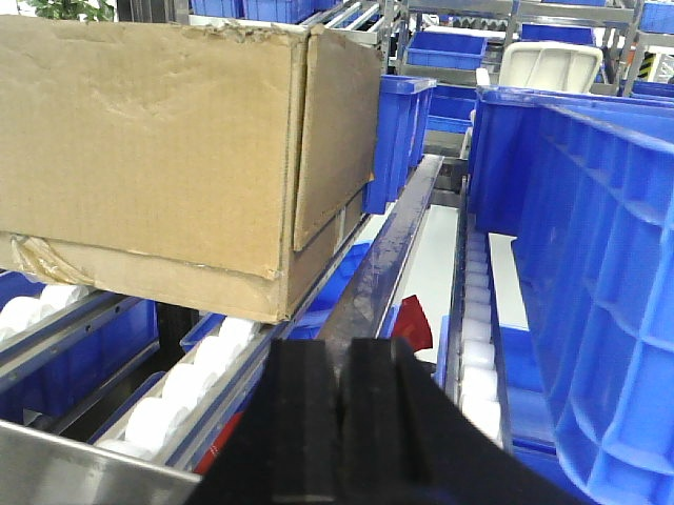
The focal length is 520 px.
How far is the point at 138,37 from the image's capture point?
0.321 metres

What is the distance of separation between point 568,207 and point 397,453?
0.332 meters

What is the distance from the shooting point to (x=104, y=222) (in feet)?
1.214

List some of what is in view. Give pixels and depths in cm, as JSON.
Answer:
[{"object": "boxes", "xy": [590, 264], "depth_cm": 27.6}]

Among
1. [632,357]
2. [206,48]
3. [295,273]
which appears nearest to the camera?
[632,357]

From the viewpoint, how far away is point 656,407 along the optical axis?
21.3 cm

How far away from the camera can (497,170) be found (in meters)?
0.660

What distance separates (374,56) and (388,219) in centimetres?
19.7

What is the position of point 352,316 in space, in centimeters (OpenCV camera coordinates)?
(1.1, 6.2, 39.9)

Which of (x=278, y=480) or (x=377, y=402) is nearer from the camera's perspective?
(x=278, y=480)

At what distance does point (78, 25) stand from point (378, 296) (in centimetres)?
28.8

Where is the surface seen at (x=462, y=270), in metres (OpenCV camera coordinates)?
(0.128, 0.037, 0.534)

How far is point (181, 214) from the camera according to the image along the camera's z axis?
352 mm

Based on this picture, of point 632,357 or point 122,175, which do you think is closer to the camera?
point 632,357

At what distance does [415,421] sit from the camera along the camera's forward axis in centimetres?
8.2

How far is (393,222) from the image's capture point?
2.042ft

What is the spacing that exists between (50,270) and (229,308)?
15.4cm

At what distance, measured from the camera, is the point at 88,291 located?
42.3cm
